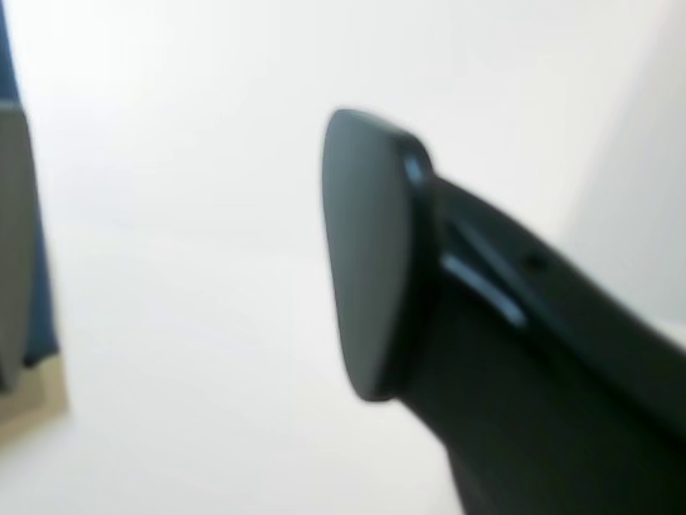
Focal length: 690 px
point [497, 499] camera depth = 8.3 centimeters
nearest to cam (point [219, 447]|point [305, 127]) = point [219, 447]
point [320, 367] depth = 24.6 centimeters
camera depth of point [273, 296] = 24.9 centimeters
spatial distance point [305, 127] to point [273, 296] = 7.3 centimeters
dist point [320, 367] to point [497, 499] = 16.6 centimeters
line length point [344, 411] to point [239, 384] = 3.6 centimeters
